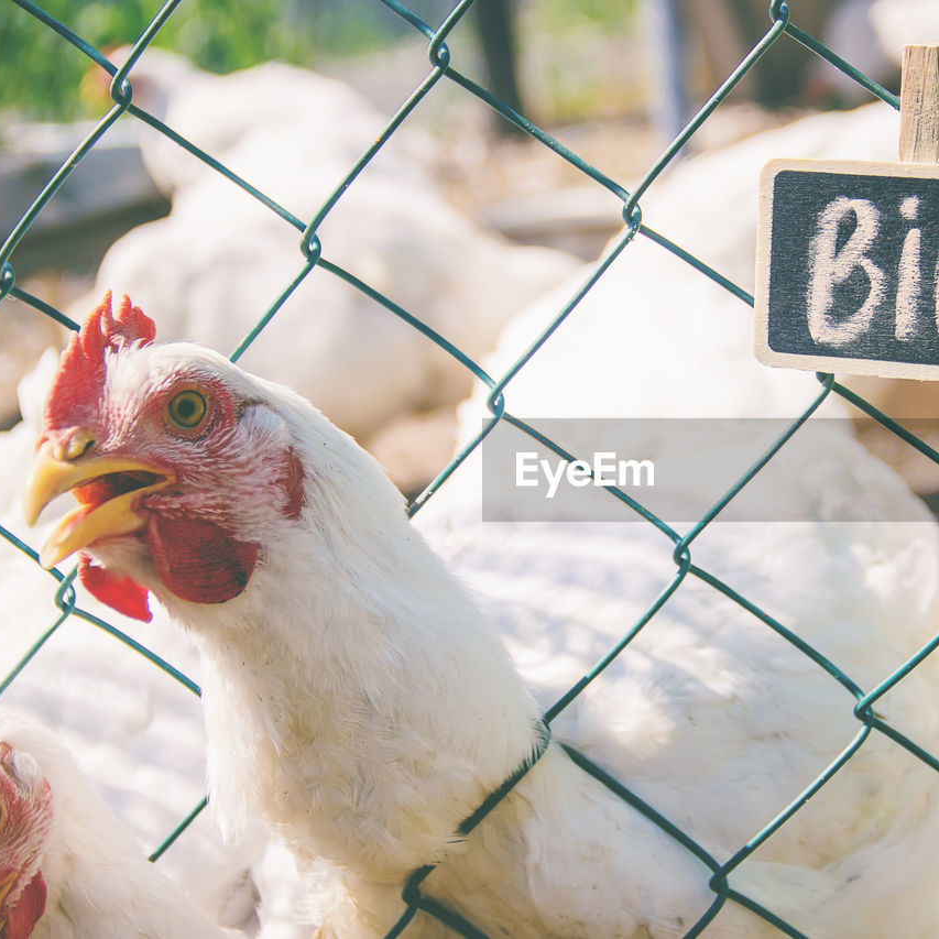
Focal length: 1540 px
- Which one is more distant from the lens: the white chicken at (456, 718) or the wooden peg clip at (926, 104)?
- the white chicken
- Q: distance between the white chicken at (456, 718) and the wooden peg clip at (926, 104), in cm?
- 21.2 cm
